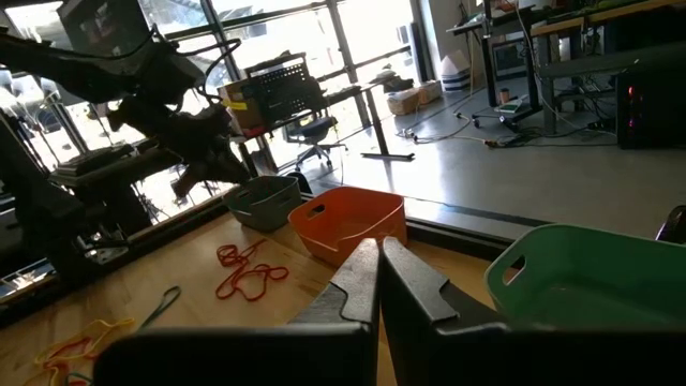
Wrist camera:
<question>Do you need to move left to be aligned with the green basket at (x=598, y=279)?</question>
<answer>nope</answer>
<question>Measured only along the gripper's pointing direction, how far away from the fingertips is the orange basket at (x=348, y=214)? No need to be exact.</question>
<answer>38 cm</answer>
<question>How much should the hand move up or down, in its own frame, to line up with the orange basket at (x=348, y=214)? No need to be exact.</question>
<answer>down by 16 cm</answer>
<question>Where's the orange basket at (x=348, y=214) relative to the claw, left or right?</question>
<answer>left</answer>
